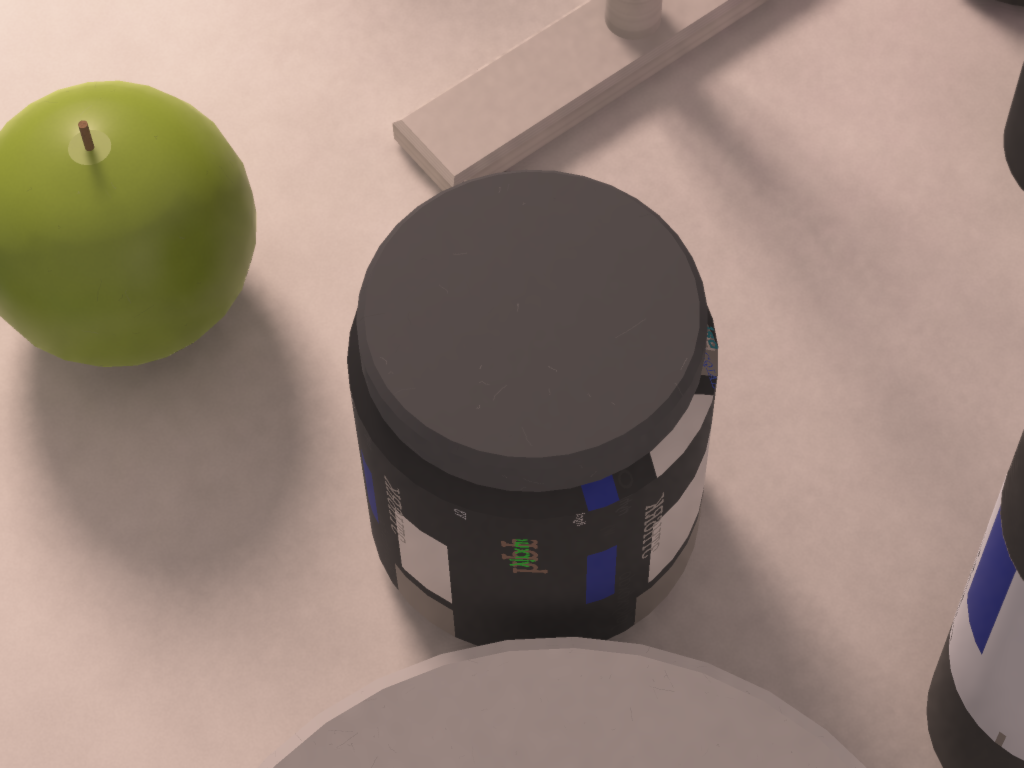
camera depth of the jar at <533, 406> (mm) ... 529
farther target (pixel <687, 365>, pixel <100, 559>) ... pixel <100, 559>
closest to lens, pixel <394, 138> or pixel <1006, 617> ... pixel <1006, 617>
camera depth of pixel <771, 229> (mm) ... 678
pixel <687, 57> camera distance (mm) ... 710
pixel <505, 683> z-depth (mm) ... 576
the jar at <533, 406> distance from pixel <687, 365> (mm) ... 37
